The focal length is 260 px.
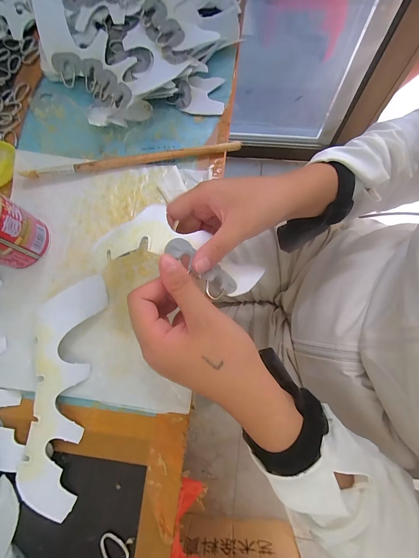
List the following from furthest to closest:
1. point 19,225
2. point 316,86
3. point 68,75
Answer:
point 316,86, point 68,75, point 19,225

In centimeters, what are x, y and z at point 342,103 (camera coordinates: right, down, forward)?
(48.8, -64.4, 94.3)

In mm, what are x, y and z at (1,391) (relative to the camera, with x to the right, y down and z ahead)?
(-210, 113, 259)

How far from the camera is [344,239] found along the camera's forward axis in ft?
1.220

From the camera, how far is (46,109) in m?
0.297

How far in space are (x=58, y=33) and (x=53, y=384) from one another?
425 millimetres

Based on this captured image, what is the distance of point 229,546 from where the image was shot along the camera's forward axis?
66.8 centimetres

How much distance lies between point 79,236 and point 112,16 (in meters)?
0.277

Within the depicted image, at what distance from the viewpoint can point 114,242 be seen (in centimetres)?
21.6

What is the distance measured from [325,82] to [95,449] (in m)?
1.676

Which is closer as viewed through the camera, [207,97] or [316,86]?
[207,97]

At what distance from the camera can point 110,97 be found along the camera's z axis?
33.3 centimetres

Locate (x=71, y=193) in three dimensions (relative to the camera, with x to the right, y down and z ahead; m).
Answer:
(-0.169, -0.105, 0.316)

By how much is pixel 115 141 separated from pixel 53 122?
70 mm

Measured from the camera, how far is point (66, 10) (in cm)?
33.7

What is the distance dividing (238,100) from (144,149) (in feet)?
3.860

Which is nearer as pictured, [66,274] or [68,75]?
[66,274]

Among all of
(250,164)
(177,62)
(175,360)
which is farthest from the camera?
(250,164)

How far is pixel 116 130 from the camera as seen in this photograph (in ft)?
1.060

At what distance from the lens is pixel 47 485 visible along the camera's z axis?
236mm

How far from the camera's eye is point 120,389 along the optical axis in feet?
0.836

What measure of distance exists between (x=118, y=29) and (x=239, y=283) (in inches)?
14.37

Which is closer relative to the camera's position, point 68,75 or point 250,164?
point 68,75
